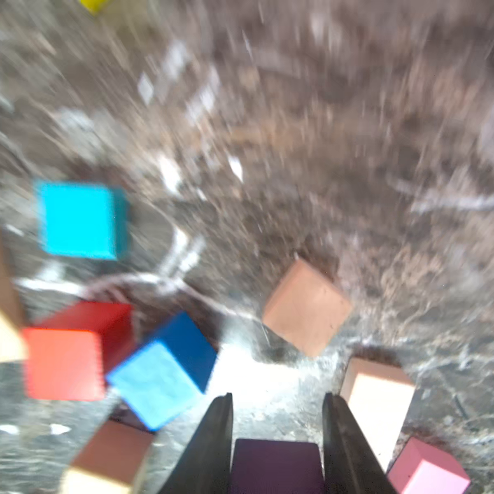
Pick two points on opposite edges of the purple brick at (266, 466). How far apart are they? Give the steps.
Real size ≈ 2.5 cm
Edge pixels: (231, 466), (321, 466)
Size in the image = 321 − 231 = 90 px
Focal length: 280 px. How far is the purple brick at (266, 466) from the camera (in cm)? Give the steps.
Depth = focal length × real size / size in the image = 280 × 2.5 / 90 = 7.8 cm
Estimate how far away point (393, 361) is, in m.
0.15
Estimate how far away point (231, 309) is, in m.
0.14
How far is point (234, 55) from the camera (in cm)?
12.1
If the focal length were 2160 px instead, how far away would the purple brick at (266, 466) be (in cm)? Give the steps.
Depth = focal length × real size / size in the image = 2160 × 2.5 / 90 = 60.0 cm
